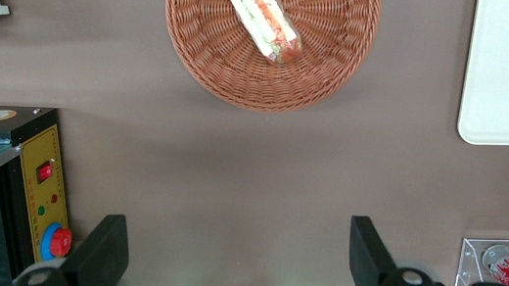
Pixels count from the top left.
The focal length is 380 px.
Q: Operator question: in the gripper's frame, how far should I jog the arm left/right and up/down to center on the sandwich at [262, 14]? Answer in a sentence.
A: It's 0.5 centimeters right and 10.6 centimeters up.
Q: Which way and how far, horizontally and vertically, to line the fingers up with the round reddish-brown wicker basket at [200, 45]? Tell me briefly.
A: Just 8.9 centimeters left and 6.5 centimeters up.
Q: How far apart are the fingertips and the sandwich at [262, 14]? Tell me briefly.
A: About 35.5 centimeters from the sandwich at [262, 14].
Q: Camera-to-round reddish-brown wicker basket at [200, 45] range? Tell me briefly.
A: Roughly 56.5 centimeters.
